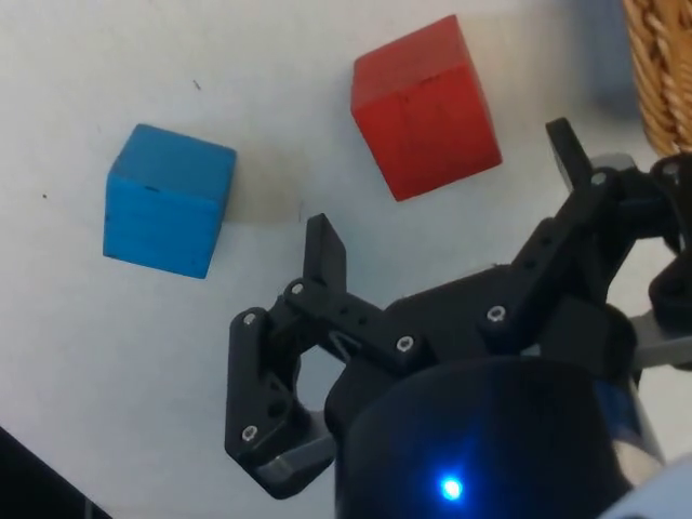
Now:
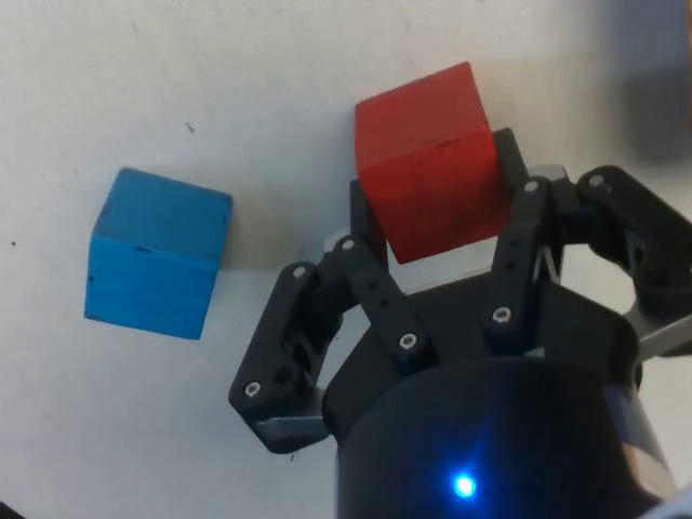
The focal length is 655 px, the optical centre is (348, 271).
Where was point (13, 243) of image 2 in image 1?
[44, 196]
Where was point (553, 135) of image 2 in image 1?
[525, 90]
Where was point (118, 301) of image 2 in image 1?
[132, 239]
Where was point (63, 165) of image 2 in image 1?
[86, 122]
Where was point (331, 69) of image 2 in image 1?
[320, 29]
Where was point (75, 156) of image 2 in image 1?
[97, 113]
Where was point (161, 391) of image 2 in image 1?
[176, 343]
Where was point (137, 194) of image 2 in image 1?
[150, 145]
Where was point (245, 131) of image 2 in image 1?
[246, 88]
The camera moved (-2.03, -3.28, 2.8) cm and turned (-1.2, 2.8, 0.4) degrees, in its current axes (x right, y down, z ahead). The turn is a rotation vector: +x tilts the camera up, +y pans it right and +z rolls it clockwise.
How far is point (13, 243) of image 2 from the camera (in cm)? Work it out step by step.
Same point in image 1: (44, 196)
Lens distortion: small
Without the rotation = (44, 196) rotated by (1.2, -2.8, -0.4) degrees = (3, 182)
Shift in y = 182 - 243 = -61 px
Pixels from centre = 182 - 271 = -89 px
Depth = (focal length * move down - pixels from centre * move ahead) / shift = (655 * (-3.28) - (-89) * 2.8) / (-61) = (-2148.4 - (-249.2)) / (-61) = -1899.2 / (-61) = 31.1 cm
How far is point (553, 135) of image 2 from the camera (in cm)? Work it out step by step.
Same point in image 1: (525, 90)
Lens distortion: small
Without the rotation = (525, 90) rotated by (1.2, -2.8, -0.4) degrees = (491, 76)
Shift in x = 491 - 553 = -62 px
Pixels from centre = 491 - 348 = 143 px
Depth = (focal length * move right - pixels from centre * move ahead) / shift = (655 * (-2.03) - 143 * 2.8) / (-62) = (-1329.65 - 400.4) / (-62) = -1730.05 / (-62) = 27.9 cm
